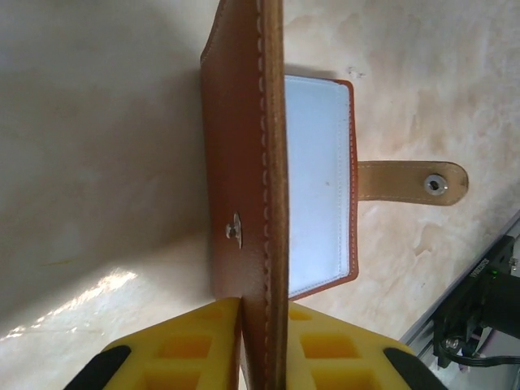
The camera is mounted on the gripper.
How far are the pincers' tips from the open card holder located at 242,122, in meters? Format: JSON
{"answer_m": 0.056}

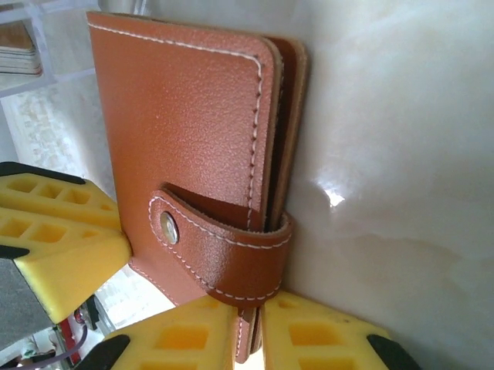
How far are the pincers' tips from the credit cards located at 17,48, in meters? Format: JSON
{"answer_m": 0.104}

